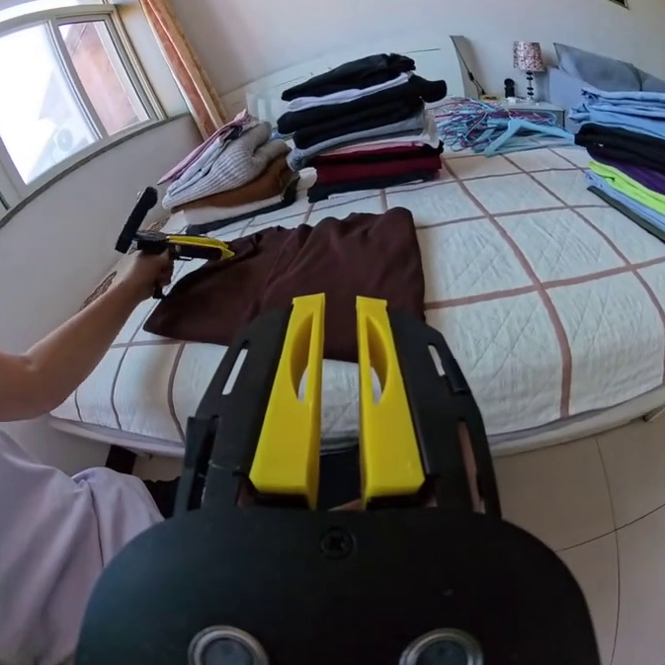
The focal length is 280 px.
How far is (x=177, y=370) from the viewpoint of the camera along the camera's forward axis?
40.9 cm

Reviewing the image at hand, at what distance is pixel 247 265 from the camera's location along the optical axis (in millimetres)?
517

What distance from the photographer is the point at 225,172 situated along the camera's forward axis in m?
0.621

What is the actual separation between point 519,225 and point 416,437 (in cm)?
47.6

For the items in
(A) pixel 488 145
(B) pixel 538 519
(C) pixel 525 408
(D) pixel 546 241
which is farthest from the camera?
(A) pixel 488 145

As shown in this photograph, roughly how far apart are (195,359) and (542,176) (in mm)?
826

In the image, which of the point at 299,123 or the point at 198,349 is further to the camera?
the point at 299,123

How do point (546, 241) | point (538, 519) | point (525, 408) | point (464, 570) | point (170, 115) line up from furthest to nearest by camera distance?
point (170, 115) > point (538, 519) > point (546, 241) > point (525, 408) > point (464, 570)

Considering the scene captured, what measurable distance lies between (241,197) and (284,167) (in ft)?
0.482

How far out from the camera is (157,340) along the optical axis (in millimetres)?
475

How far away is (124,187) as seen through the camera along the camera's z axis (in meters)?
1.102

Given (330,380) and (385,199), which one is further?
(385,199)

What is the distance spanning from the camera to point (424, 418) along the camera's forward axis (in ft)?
0.234

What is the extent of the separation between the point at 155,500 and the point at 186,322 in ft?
0.987

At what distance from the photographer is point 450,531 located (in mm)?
44

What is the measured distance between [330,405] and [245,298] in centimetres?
25.0

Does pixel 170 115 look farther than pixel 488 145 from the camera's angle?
Yes

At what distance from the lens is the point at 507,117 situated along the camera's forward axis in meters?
0.685

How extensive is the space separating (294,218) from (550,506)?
1.017 meters

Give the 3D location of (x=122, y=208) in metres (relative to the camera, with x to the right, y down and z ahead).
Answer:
(-1.071, -0.625, 1.099)

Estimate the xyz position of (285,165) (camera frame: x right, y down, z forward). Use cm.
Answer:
(-13.9, -47.5, 70.8)

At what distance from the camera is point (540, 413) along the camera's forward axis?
0.877 feet

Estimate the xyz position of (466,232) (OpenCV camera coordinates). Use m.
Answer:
(0.220, -0.166, 0.409)
